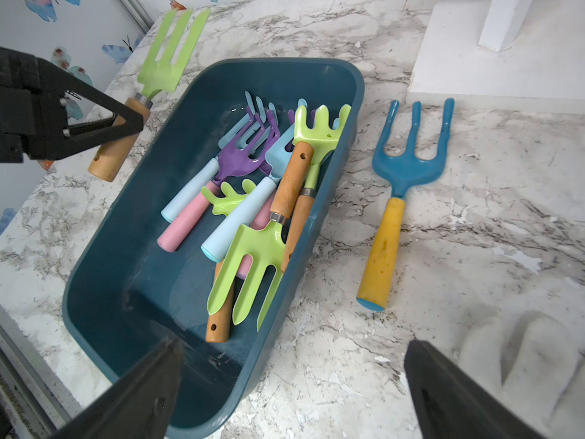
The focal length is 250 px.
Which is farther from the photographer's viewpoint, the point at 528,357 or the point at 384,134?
the point at 384,134

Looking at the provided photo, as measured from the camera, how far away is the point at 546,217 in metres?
0.215

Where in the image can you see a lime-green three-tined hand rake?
[165,64]

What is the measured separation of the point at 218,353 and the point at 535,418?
25.5 cm

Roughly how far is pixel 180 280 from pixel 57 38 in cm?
63.1

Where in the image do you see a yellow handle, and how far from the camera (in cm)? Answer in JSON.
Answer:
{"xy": [382, 256], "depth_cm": 22.2}

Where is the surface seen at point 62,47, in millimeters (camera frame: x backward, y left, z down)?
(-541, 523, -364)

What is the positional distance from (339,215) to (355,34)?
11.06 inches

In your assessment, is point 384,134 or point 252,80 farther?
point 252,80

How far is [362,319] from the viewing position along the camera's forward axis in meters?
0.229

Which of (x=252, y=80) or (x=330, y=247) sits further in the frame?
(x=252, y=80)

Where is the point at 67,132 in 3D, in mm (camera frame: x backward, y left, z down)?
(-188, 177, -64)

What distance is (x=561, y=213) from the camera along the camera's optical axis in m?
0.213

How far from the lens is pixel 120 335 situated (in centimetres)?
25.9

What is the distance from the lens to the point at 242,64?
0.320 meters

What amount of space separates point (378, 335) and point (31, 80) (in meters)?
0.312

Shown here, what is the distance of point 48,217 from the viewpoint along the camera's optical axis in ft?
1.479

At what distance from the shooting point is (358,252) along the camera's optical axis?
0.833ft

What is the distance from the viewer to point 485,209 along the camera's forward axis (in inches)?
9.15

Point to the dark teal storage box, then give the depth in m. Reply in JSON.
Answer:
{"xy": [131, 266], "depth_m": 0.315}
